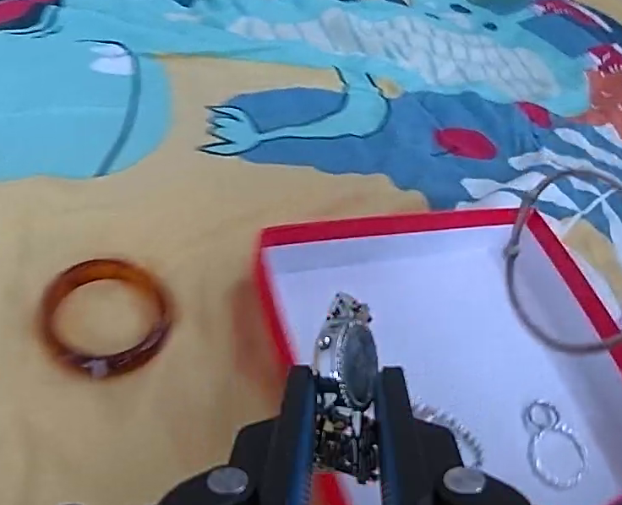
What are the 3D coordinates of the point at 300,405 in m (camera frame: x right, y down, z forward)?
(-0.002, 0.030, 0.100)

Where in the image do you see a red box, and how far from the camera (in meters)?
[380, 228], 0.312 meters

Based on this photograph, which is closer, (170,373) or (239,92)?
(170,373)

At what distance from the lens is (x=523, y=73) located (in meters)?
0.630

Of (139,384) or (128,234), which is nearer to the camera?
(139,384)

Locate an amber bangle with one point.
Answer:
(110, 319)

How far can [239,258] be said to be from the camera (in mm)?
319

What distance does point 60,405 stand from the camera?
0.234 meters

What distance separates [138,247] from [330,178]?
0.503ft

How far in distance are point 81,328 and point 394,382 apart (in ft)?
0.710

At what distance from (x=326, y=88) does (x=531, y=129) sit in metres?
0.226

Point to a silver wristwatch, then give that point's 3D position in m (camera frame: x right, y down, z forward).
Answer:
(355, 353), at (0.010, 0.024, 0.122)

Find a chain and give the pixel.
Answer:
(456, 429)

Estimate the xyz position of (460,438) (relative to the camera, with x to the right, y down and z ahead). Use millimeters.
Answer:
(79, 100, 258)

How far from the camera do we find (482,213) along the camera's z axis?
33.4 centimetres

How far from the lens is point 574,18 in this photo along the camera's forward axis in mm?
720

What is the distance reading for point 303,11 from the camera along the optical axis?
2.084ft

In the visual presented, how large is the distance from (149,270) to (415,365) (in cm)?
16.5

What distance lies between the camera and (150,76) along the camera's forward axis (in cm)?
45.8

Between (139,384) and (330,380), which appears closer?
(330,380)

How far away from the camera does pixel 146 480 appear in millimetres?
218
